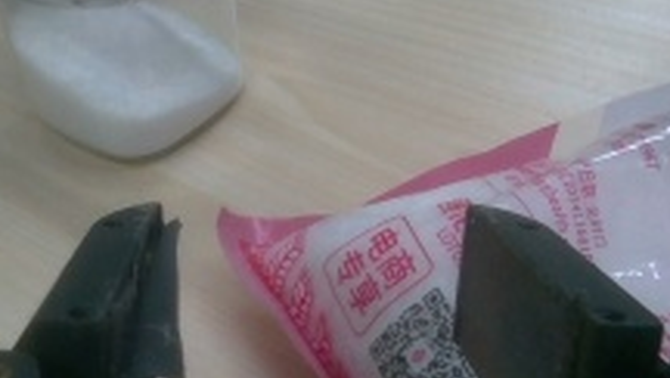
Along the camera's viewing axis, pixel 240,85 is 26.6 centimeters out.
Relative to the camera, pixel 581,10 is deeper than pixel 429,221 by 16.3 centimeters.
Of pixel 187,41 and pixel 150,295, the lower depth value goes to pixel 150,295.
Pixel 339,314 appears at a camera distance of 15.8 centimeters.
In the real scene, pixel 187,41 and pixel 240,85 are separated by 4.0 centimeters, point to point.
